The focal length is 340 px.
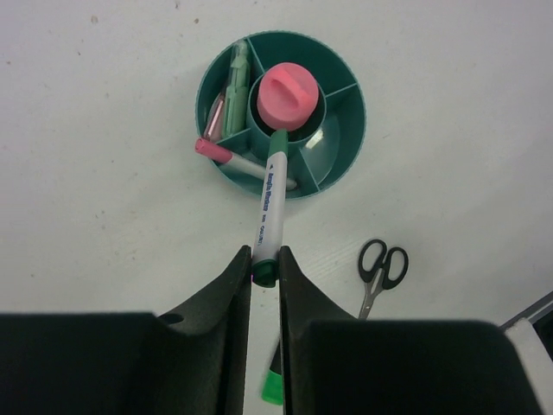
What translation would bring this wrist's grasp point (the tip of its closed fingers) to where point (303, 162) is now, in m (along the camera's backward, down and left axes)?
(-0.143, -0.066, -0.027)

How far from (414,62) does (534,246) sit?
0.908ft

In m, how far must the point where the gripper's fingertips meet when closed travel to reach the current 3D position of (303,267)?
0.240

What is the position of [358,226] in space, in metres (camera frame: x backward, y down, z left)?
(-0.393, 0.019, -0.089)

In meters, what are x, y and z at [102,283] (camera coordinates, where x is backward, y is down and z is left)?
(-0.353, 0.077, 0.190)

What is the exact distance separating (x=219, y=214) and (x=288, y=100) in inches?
7.08

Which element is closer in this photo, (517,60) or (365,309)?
(365,309)

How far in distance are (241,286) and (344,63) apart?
25.9 cm

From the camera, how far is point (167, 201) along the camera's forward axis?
1.197 ft

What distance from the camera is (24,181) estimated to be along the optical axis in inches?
13.63

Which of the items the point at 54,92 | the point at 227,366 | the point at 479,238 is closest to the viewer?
the point at 227,366

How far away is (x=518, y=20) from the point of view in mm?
429

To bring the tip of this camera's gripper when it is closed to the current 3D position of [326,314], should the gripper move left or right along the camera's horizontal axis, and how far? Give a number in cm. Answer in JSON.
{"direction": "right", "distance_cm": 1.8}

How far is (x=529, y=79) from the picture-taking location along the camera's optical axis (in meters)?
0.429

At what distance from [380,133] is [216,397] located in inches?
14.95

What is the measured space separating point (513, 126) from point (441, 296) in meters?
0.235

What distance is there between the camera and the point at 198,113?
0.280 meters

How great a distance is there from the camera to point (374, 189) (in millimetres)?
397

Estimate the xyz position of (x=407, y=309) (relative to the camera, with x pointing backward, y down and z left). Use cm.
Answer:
(-39.7, 11.7, -14.9)

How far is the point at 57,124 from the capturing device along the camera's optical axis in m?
0.352

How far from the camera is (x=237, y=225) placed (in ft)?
1.228

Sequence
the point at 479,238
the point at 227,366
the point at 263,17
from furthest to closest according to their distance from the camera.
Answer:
1. the point at 479,238
2. the point at 263,17
3. the point at 227,366

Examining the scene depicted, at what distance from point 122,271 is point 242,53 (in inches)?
9.88

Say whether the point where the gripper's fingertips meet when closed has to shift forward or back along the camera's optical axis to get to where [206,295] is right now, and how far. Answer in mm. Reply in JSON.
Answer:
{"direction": "back", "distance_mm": 58}

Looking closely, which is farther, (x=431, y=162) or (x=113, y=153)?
(x=431, y=162)

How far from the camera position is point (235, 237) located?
1.226 ft

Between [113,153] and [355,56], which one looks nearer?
[113,153]
